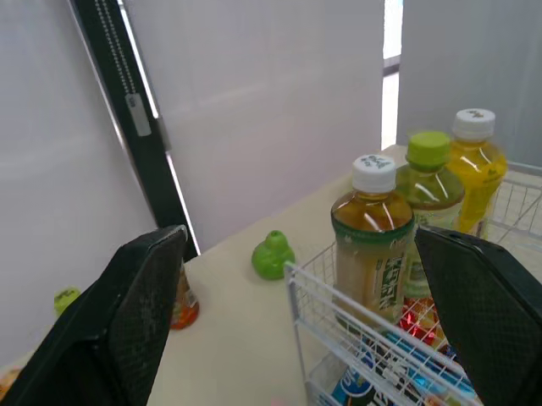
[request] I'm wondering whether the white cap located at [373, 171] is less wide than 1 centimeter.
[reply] No
